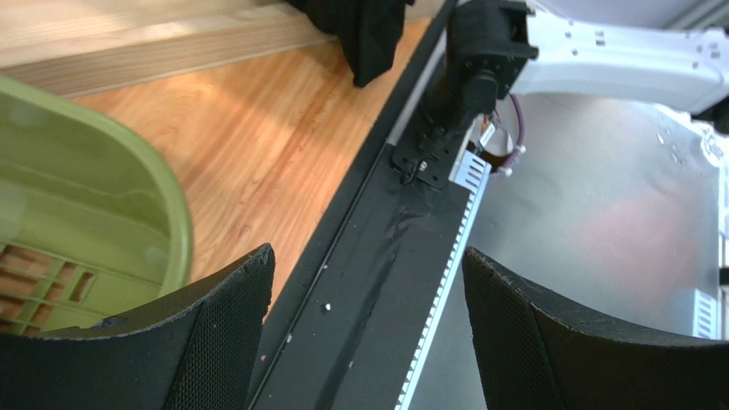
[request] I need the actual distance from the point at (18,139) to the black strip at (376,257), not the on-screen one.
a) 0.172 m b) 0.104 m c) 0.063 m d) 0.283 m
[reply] d
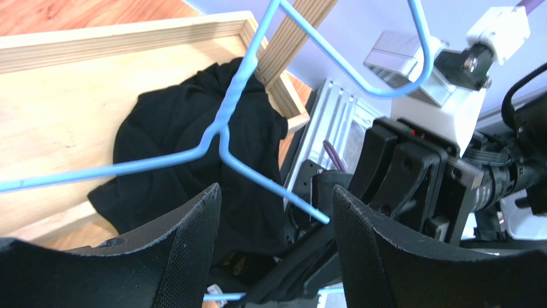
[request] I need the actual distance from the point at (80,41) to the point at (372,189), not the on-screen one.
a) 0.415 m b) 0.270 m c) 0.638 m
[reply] a
